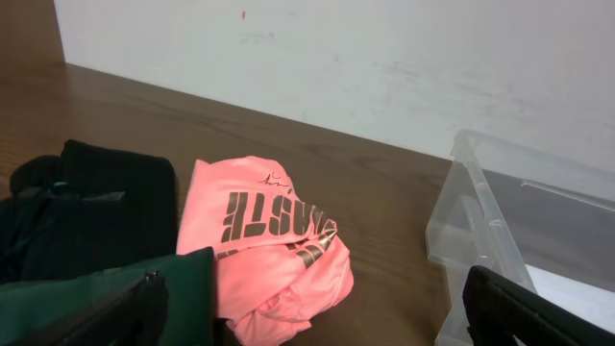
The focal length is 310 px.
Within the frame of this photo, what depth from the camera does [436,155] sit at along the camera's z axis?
0.615 m

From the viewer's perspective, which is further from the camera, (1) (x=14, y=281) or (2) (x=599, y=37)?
(2) (x=599, y=37)

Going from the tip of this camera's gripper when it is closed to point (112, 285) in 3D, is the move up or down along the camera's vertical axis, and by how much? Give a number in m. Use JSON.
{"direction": "down", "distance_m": 0.036}

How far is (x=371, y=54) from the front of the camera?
20.90 inches

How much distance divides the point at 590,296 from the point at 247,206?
409 millimetres

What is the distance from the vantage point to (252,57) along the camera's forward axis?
56.7 cm

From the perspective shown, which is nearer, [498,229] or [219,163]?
[498,229]

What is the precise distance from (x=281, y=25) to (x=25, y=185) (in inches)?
16.61

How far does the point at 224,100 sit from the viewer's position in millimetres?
619

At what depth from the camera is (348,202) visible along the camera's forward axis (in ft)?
1.410

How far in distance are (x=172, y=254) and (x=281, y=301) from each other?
98 millimetres

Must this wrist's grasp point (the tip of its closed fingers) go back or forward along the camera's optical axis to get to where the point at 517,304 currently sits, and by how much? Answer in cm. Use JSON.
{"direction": "back", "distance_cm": 2.4}

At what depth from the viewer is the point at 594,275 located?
1.304 ft

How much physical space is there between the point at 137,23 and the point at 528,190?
2.223 feet

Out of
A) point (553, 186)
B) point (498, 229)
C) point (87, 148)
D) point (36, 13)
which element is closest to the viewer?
point (498, 229)

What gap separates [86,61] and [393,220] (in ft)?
2.168

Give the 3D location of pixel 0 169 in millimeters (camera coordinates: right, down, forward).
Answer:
(-335, -5, 335)

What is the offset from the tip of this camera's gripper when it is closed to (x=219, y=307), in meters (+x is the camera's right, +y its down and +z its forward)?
(-0.068, 0.069, 0.143)

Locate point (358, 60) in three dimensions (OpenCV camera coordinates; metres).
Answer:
(0.086, -0.197, 0.539)

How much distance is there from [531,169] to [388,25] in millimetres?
306

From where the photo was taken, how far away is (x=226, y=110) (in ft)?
1.955

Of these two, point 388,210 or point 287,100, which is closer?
point 388,210

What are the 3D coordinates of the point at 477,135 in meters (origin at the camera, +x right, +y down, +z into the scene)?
(0.191, -0.043, 0.353)

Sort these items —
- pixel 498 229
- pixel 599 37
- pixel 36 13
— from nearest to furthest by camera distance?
1. pixel 498 229
2. pixel 599 37
3. pixel 36 13

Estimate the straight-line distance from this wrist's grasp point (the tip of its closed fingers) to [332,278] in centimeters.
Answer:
19.4

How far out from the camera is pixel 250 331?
0.231m

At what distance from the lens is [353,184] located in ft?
1.546
